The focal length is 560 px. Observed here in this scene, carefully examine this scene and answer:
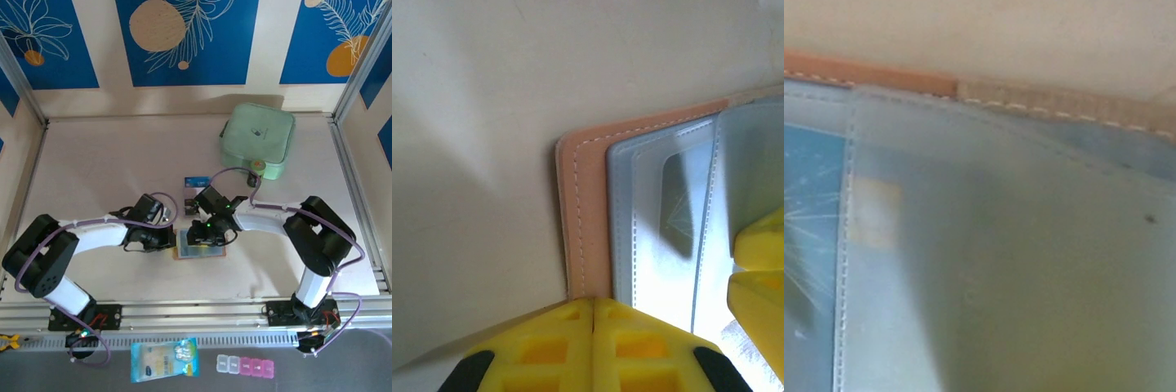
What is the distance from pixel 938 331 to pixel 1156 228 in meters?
0.036

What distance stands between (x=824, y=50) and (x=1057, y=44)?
0.036 metres

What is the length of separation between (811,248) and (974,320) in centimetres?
3.0

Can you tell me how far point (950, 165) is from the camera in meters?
0.077

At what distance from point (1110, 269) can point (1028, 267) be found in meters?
0.011

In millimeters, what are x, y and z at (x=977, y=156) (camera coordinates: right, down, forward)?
(-1, -5, 75)

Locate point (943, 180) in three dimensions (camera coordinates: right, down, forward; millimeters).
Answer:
(-5, -2, 78)

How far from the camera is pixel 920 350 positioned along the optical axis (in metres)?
0.088

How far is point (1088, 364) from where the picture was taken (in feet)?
0.256

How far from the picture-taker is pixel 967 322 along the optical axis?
83 mm

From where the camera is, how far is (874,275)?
3.41 inches

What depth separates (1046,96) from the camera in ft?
0.242

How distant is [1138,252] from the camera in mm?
72

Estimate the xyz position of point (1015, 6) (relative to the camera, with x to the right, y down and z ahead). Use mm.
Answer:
(4, -23, 72)

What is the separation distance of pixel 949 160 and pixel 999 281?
0.060ft

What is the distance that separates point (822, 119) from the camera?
0.081 metres

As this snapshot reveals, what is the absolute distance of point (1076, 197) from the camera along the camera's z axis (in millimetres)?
72

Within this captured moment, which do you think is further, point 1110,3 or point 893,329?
point 893,329
